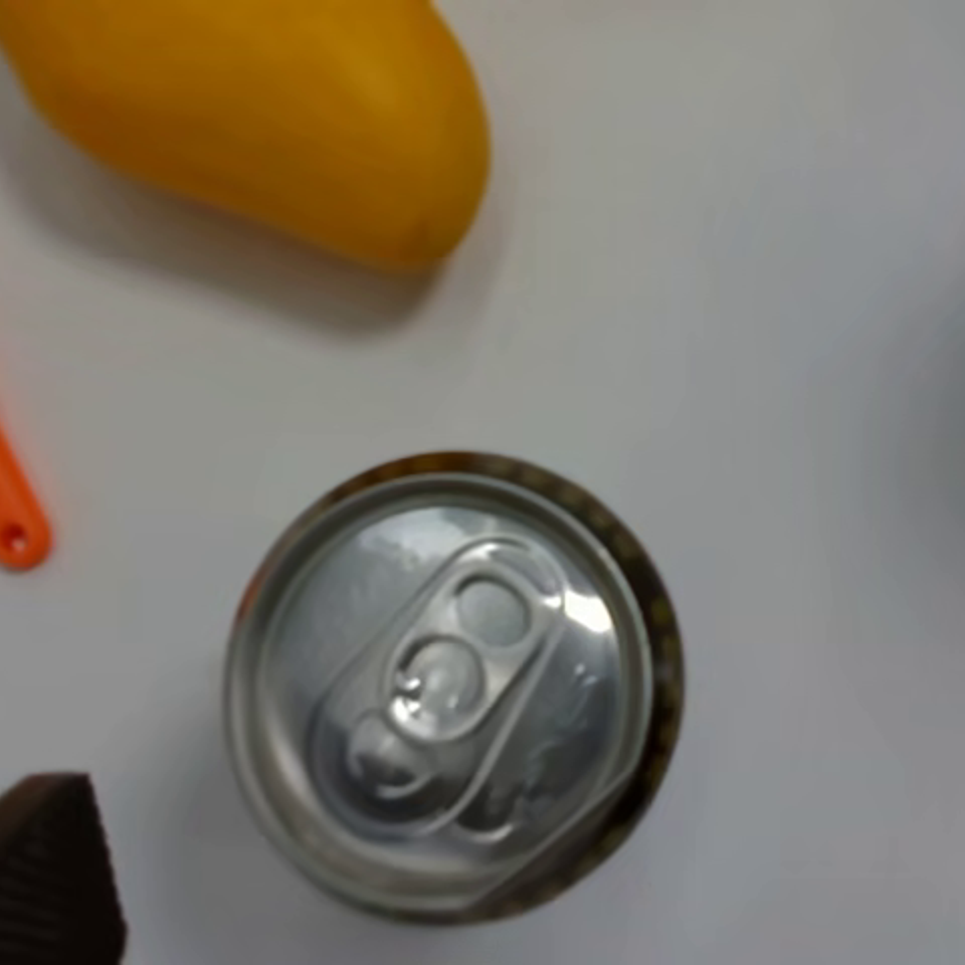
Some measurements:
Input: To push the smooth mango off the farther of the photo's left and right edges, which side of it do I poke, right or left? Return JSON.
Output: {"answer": "left"}
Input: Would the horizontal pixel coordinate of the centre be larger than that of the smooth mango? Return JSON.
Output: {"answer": "yes"}
